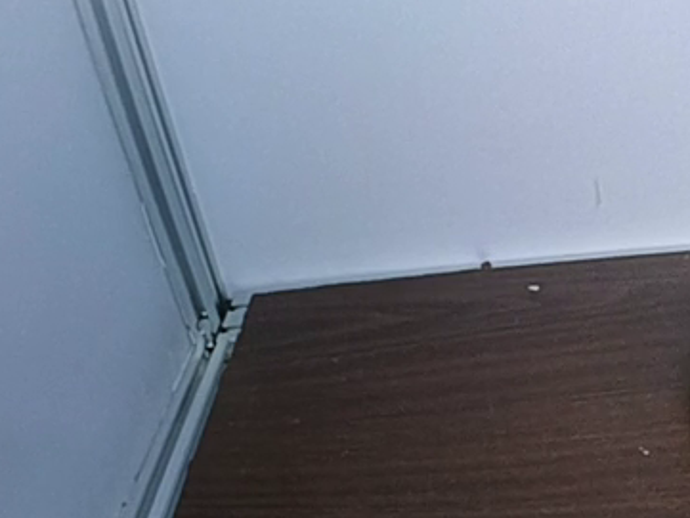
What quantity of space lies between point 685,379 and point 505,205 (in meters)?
0.196

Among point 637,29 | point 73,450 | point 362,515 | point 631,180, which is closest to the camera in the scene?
point 362,515

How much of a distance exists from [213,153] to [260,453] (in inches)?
9.38

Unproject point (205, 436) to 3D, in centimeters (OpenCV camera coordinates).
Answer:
(-7.8, 9.9, 34.4)

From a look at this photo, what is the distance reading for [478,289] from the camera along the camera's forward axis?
0.433 m

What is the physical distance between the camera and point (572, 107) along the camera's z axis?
43.0 centimetres

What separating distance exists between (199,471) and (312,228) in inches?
8.77

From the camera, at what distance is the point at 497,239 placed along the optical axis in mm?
480

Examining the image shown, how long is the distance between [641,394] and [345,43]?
0.290 metres

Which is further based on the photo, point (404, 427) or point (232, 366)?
point (232, 366)

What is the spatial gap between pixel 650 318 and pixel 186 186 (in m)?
0.340

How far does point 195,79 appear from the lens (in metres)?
0.445

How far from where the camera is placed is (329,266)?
19.74 inches

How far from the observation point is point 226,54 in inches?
17.14

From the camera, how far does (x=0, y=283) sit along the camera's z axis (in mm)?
276

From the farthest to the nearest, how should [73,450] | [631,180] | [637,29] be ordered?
[631,180] → [637,29] → [73,450]

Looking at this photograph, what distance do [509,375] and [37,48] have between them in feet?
1.076

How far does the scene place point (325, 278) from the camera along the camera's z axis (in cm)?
50.7

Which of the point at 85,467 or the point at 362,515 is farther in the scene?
the point at 85,467

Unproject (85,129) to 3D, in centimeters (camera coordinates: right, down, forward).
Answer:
(-16.1, -8.5, 37.8)

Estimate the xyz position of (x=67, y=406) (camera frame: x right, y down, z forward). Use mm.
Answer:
(-146, 75, 310)

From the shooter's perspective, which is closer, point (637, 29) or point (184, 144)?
point (637, 29)

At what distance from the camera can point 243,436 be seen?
0.339 meters
